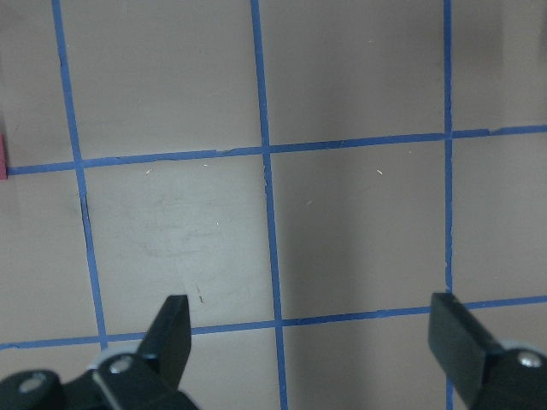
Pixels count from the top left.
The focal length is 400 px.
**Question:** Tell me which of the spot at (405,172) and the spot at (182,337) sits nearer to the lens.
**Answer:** spot at (182,337)

